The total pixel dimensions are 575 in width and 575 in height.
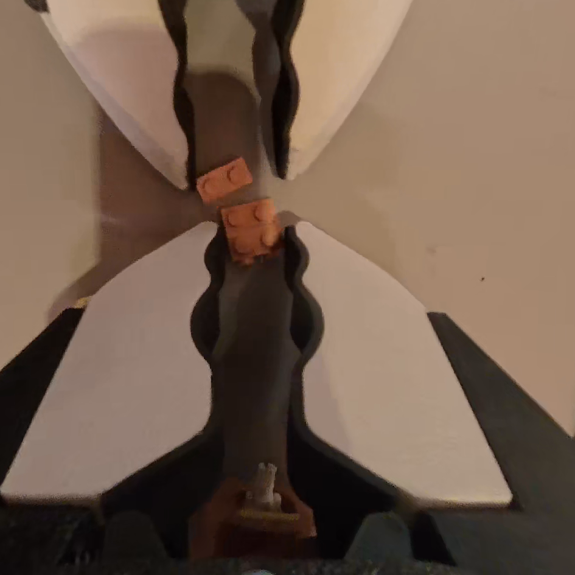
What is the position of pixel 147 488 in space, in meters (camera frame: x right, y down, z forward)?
(-0.019, 0.027, 0.066)

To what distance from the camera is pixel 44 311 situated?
0.14 metres

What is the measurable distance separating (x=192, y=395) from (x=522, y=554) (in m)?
0.05

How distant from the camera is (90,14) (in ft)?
0.29

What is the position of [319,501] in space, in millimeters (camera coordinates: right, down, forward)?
(4, 32, 77)

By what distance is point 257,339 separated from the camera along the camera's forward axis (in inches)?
5.84

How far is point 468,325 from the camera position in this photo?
0.16 m

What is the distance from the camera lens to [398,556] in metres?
0.06

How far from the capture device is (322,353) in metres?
0.09

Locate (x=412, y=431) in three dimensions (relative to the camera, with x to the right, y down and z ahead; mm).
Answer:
(18, 21, 75)

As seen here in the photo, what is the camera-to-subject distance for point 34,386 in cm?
7.6

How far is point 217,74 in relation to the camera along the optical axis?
0.471 feet

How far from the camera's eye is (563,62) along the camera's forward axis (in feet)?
0.54
